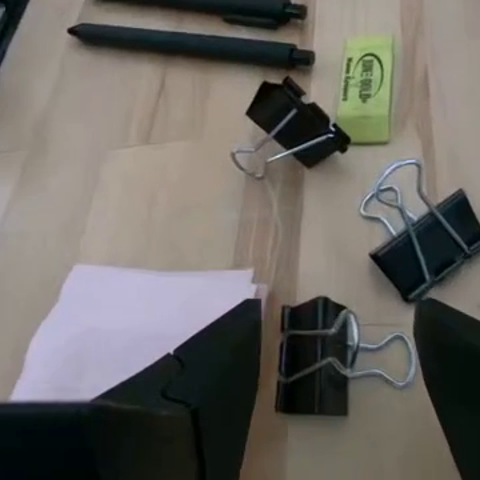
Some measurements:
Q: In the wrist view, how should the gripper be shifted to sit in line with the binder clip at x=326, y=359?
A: Jog 0.1 inches left and 0.9 inches down.
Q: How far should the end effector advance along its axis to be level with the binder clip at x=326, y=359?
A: Close to 0.5 inches.
